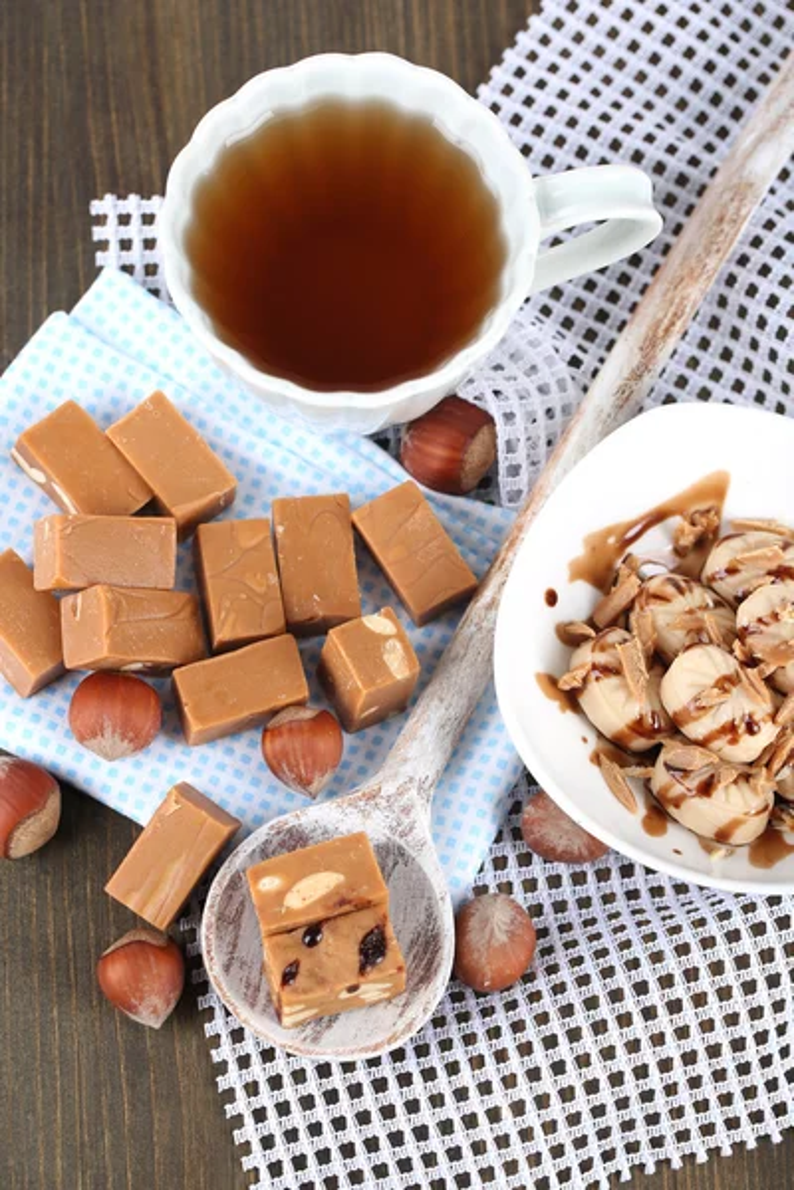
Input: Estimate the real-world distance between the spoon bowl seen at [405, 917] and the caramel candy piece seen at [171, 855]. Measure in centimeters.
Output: about 6 centimeters
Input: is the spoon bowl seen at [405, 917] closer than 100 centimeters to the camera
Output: yes
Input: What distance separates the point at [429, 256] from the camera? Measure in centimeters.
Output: about 44 centimeters
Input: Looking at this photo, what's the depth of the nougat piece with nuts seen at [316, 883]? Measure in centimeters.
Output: about 43 centimeters
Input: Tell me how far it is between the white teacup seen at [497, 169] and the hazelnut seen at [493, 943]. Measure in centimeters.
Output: about 18 centimeters
